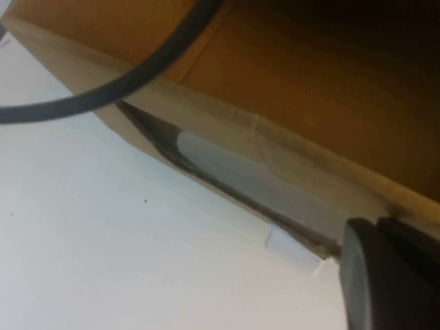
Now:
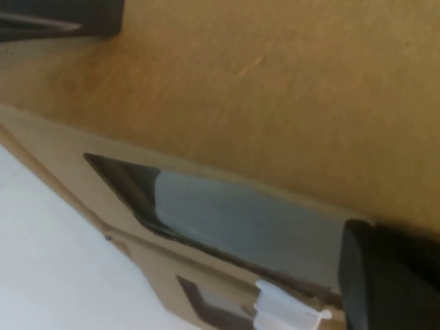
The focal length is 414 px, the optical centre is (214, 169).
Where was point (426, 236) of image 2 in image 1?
on the gripper
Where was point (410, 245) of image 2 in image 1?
on the gripper
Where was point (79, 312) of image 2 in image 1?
[144, 154]
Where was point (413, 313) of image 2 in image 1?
on the gripper
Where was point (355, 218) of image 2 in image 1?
on the gripper
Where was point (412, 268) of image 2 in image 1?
on the gripper
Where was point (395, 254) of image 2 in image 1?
on the gripper
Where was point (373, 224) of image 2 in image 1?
on the gripper
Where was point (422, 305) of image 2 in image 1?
on the gripper
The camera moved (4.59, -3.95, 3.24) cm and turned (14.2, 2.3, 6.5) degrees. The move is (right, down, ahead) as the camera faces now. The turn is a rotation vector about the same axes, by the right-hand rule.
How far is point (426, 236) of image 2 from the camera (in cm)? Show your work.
Match in image 1: it moves with the camera, so can't triangulate
Estimated depth ≈ 9.7 cm
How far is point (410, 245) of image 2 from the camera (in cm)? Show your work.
Match in image 1: it moves with the camera, so can't triangulate
Estimated depth ≈ 9.7 cm
